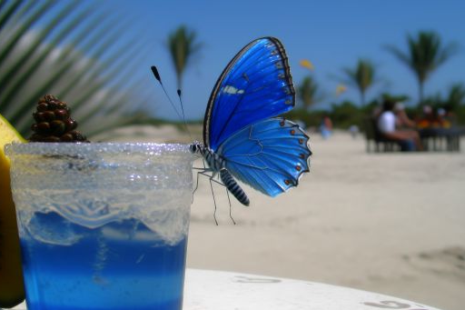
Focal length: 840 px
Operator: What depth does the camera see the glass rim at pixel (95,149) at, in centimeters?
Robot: approx. 34.8 cm
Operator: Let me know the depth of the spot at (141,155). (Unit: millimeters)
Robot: approx. 352 mm
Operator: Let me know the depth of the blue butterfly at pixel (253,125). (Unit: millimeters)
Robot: approx. 460 mm
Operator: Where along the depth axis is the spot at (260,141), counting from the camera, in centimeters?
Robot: approx. 46.3 cm
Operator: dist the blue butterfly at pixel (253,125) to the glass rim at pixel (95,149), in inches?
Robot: approx. 5.2 in
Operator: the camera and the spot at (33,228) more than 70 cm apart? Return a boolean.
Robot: false
